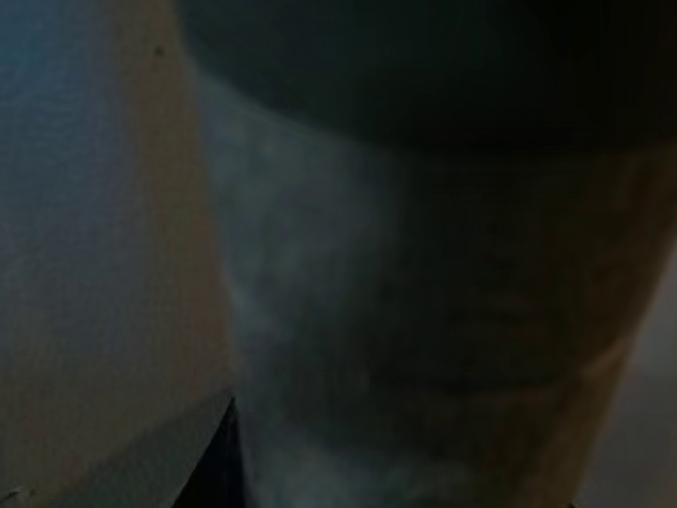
What's the range from the camera to the spot at column 145, row 159? Answer: approximately 3.2 inches
The spot at column 111, row 196 is how far from the spot at column 197, row 395? Answer: approximately 1.2 inches
Tell me the distance between the camera and the spot at column 42, row 243. Answer: approximately 3.2 inches
